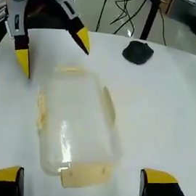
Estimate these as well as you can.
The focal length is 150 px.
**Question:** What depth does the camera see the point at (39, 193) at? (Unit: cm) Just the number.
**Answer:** 15.0

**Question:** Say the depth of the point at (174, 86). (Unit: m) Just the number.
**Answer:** 0.337

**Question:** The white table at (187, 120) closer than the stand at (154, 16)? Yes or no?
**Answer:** yes

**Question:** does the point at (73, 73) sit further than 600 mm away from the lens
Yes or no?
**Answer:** no

